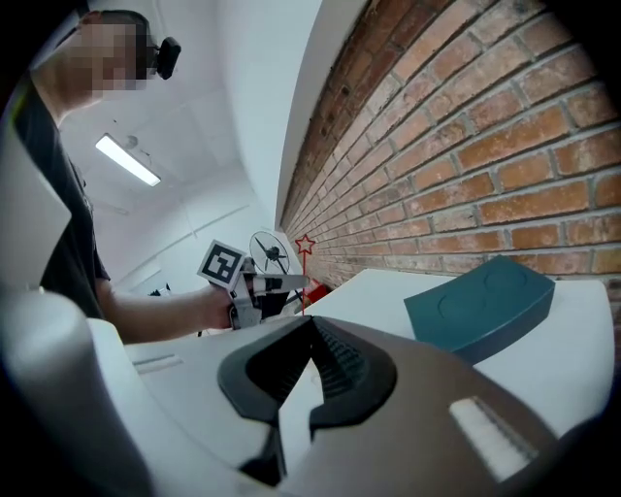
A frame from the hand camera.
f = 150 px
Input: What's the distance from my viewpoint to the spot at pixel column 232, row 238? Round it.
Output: ~102 inches.
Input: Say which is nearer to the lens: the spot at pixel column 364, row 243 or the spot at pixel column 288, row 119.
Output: The spot at pixel column 288, row 119.
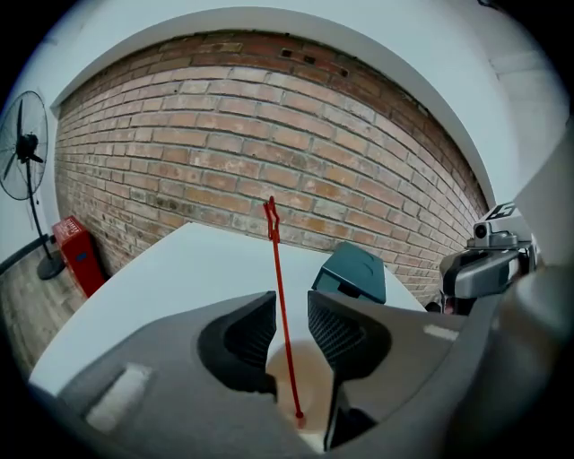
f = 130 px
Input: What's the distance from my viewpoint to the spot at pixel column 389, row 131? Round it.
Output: ~13 inches.
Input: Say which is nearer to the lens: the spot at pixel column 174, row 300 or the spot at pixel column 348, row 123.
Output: The spot at pixel column 174, row 300.
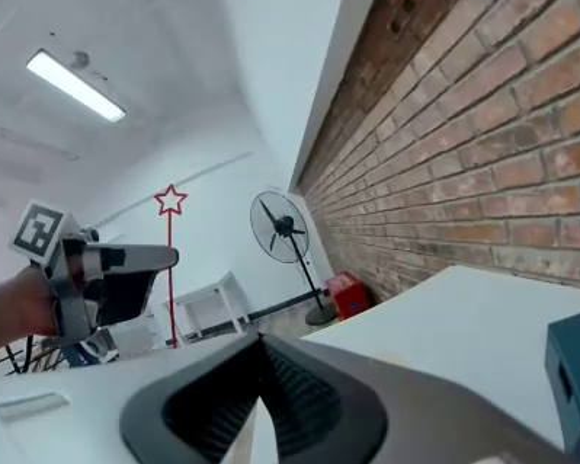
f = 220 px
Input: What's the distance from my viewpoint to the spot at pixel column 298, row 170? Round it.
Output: ~74 inches.
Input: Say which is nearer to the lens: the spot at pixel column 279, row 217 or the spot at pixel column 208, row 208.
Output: The spot at pixel column 279, row 217.
